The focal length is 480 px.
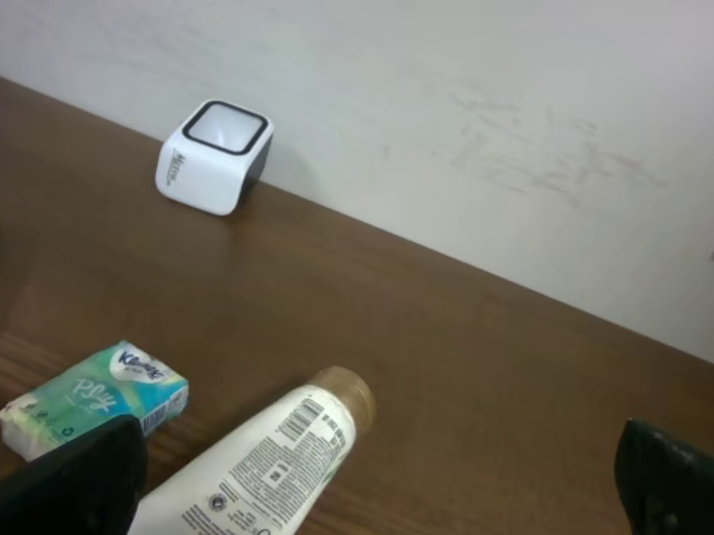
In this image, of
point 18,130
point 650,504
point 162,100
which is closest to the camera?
point 650,504

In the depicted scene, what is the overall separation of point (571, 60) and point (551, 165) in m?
0.116

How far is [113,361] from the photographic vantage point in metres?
0.280

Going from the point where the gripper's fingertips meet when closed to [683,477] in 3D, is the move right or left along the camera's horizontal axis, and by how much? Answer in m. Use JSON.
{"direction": "right", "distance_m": 0.047}

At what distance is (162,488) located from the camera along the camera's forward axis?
22.4cm

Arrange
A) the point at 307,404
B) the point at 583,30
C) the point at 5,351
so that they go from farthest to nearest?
the point at 583,30, the point at 5,351, the point at 307,404

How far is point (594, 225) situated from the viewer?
22.62 inches

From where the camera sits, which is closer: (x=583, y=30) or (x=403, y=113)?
(x=583, y=30)

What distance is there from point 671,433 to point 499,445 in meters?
0.212

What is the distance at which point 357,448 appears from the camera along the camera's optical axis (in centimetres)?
31.7

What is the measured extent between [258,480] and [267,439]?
22mm

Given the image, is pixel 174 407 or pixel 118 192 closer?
pixel 174 407

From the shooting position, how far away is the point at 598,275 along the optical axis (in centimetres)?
59.8

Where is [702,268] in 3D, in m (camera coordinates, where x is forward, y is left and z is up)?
(0.564, -0.422, -0.001)

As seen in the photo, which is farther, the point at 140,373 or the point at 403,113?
the point at 403,113

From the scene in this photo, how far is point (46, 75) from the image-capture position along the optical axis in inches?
25.94

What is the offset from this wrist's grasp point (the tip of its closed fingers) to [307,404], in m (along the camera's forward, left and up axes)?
(0.176, 0.032, -0.042)

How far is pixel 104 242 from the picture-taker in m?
0.425

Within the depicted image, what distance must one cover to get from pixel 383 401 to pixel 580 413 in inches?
7.67

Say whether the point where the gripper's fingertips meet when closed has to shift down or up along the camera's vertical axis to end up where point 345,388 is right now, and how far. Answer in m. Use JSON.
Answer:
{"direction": "down", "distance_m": 0.038}

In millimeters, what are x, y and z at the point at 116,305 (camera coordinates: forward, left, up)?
(362, 176, -28)

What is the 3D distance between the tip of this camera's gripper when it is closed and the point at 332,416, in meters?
0.182

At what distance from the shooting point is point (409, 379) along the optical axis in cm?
39.4

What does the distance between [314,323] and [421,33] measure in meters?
0.348

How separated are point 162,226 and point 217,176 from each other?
3.04 inches

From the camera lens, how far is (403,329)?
0.454 meters

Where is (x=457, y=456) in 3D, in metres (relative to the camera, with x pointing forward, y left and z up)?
(0.336, -0.071, -0.133)
